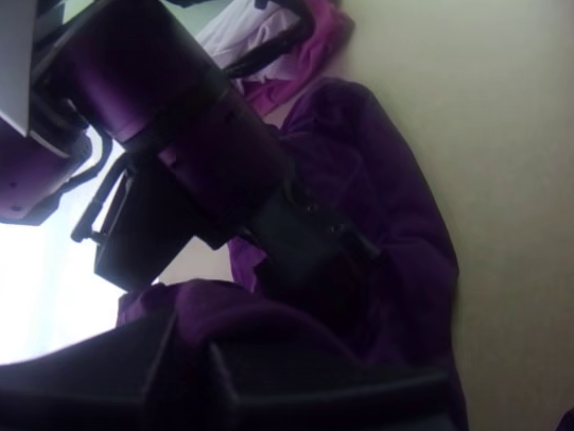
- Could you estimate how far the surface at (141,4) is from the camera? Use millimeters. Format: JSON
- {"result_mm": 127}
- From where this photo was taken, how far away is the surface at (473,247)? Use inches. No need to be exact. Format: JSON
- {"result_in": 8}
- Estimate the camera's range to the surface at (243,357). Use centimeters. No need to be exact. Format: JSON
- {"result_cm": 7}
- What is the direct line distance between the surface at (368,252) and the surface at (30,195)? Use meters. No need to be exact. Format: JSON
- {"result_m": 0.16}
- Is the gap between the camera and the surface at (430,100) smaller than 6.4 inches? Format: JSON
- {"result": false}
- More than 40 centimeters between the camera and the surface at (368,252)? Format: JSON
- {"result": false}
